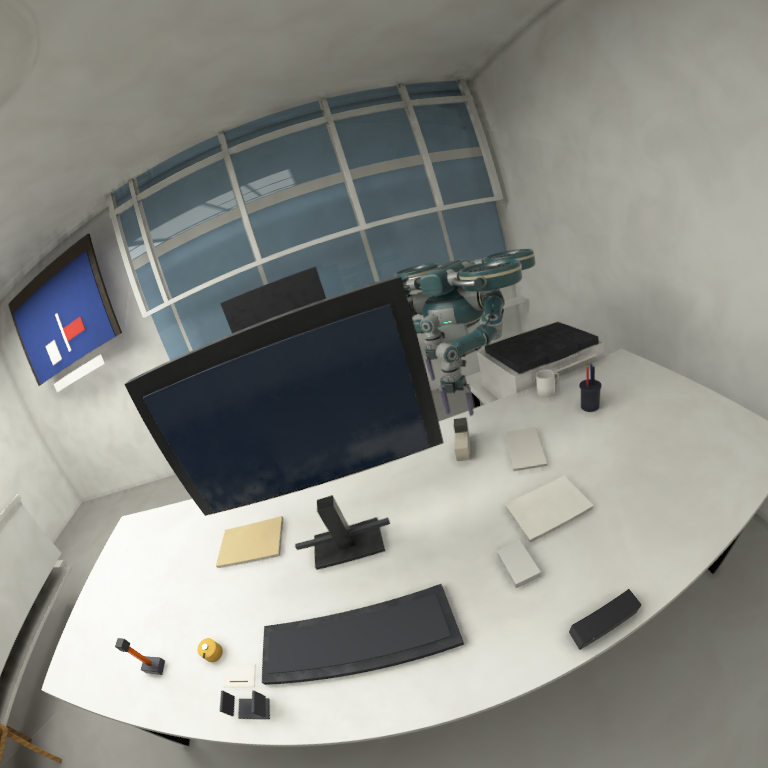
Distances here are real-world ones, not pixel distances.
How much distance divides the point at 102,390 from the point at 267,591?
11.307 ft

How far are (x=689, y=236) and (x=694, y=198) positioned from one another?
211 mm

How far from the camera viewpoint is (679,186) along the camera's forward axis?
3.245 ft

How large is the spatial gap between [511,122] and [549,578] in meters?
3.03

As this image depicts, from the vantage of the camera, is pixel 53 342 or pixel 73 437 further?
pixel 73 437

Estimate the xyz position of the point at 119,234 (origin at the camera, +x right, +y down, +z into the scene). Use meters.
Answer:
(-2.362, -1.335, 2.097)

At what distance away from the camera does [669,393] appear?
1052 millimetres

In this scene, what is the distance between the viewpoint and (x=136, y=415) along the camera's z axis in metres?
2.96

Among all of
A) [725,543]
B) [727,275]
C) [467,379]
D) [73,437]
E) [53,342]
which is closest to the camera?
[725,543]

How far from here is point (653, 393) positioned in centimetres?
109.7

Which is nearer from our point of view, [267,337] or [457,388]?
[267,337]

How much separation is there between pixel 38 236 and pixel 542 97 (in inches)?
173.01

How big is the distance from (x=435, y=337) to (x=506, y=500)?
0.63 meters

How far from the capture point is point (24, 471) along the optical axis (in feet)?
7.56

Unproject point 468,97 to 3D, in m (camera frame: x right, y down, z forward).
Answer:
(0.772, -2.617, 2.177)

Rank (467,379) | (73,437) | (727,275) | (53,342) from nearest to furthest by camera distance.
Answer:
(727,275), (467,379), (53,342), (73,437)

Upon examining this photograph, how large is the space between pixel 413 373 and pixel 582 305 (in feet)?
7.13

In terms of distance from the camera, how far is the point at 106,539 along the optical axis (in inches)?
92.85

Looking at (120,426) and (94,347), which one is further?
(120,426)

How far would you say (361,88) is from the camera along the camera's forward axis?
2.02 meters

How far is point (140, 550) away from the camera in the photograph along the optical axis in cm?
108.6

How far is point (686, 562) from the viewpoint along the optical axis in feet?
1.61

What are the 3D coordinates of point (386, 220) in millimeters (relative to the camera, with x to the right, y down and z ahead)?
(21, -1350, 2524)
